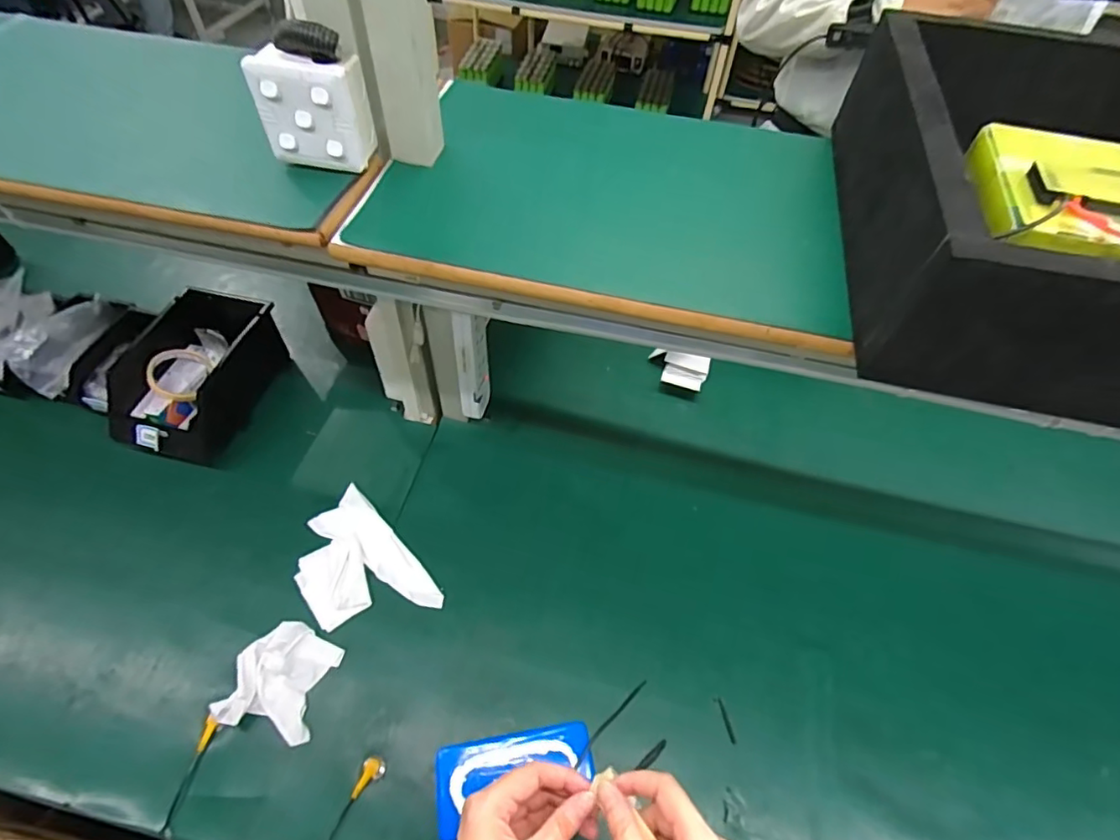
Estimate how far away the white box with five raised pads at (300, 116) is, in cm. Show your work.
Edges: (242, 58), (367, 167)
Physical size: about 14.5 cm
Size in pixels = sqrt((367 - 242)^2 + (167 - 58)^2) = 166 px
Focal length: about 560 px
Distance = focal length * physical size / size in pixels = 560 * 14.5 / 166 = 48.9 cm
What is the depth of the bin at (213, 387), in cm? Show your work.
Edges: (260, 301), (140, 450)
Physical size: about 29.6 cm
Size in pixels = sqrt((260 - 140)^2 + (450 - 301)^2) = 191 px
Distance = focal length * physical size / size in pixels = 560 * 29.6 / 191 = 86.8 cm
